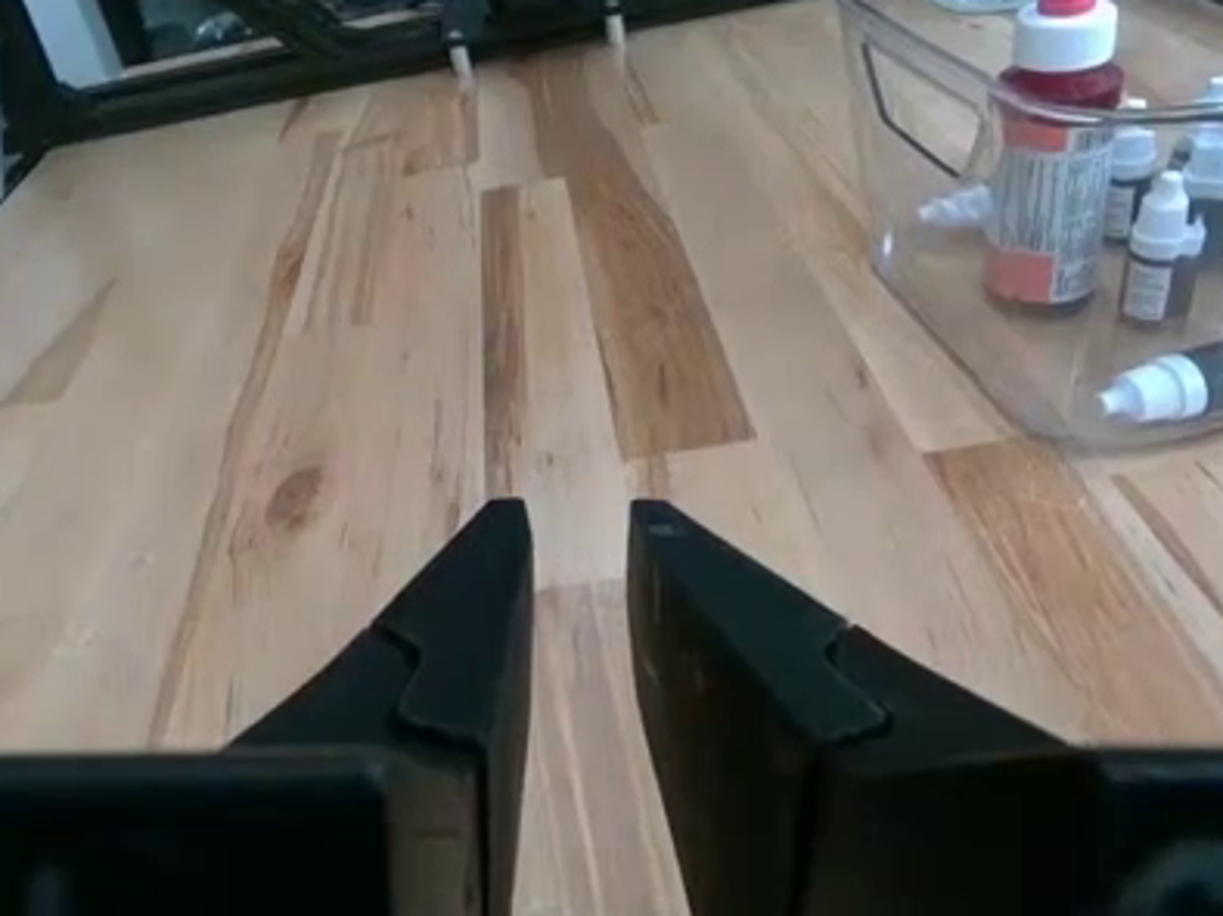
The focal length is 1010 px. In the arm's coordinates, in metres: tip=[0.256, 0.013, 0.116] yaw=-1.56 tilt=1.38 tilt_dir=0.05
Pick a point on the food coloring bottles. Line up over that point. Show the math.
Food coloring bottles: at (1221, 197)
Where the gripper would land: below the picture
Gap right in the picture ≈ 0.219 m
Gap up in the picture ≈ 0.229 m
Picture right, in the arm's axes = (cos(yaw), sin(yaw)) = (cos(-1.56), sin(-1.56)) = (0.011, -1.000)
Picture up, in the arm's axes = (-sin(yaw), cos(yaw)) = (1.000, 0.011)
Move = gap right × picture right + gap up × picture up = 0.219 × (0.011, -1.000) + 0.229 × (1.000, 0.011) = (0.231, -0.216) m
Target = tip + move = (0.256, 0.013) + (0.231, -0.216) = (0.487, -0.203) m
Length of the move = √(0.231² + (-0.216)²) = 0.316 m
Lined up to begin with (within 0.02 m)? 0.316 ≥ 0.02, so no
